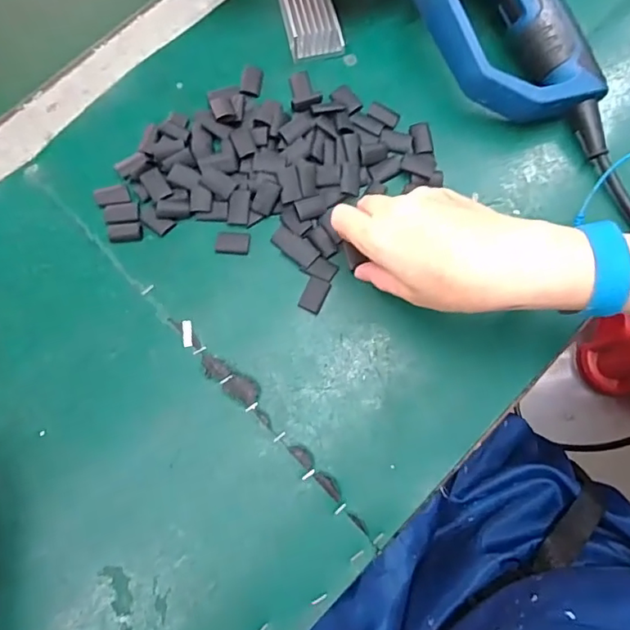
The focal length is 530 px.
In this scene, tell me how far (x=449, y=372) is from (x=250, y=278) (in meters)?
0.159

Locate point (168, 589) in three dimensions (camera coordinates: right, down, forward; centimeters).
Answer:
(-9.5, 17.8, 34.1)

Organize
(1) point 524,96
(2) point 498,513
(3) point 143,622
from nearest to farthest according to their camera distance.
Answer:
(3) point 143,622 → (1) point 524,96 → (2) point 498,513

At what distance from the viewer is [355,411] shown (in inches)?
14.43

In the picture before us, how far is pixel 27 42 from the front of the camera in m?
0.512

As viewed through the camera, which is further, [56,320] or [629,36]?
[629,36]

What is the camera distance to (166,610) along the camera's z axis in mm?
337

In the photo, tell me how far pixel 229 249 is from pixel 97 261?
9.9 cm

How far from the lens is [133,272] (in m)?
0.393

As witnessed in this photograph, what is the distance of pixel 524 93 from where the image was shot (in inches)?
15.04

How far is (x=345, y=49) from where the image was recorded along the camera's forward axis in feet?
1.433

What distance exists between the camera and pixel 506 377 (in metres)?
0.368

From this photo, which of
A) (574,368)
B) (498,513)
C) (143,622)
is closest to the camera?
(143,622)

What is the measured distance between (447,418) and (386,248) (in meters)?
0.130

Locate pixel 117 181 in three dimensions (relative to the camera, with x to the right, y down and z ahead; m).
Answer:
(-0.154, -0.104, 0.411)

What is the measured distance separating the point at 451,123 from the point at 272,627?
385mm

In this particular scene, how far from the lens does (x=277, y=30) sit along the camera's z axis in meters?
0.440

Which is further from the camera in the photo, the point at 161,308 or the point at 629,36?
the point at 629,36

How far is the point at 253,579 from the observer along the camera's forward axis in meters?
0.342

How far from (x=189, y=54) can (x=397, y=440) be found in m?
0.352

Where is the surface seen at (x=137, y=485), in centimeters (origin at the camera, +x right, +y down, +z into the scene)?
(-12.1, 11.6, 35.7)

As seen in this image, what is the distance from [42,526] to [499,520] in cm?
34.0
